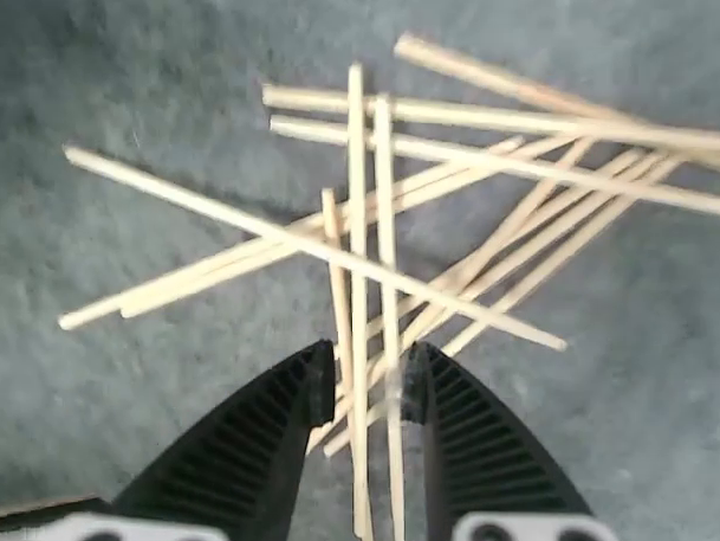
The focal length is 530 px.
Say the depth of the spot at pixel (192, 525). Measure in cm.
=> 8.1
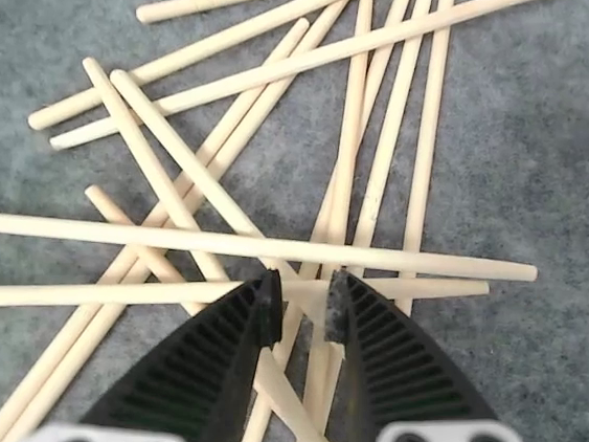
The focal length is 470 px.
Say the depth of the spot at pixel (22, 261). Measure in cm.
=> 15.5
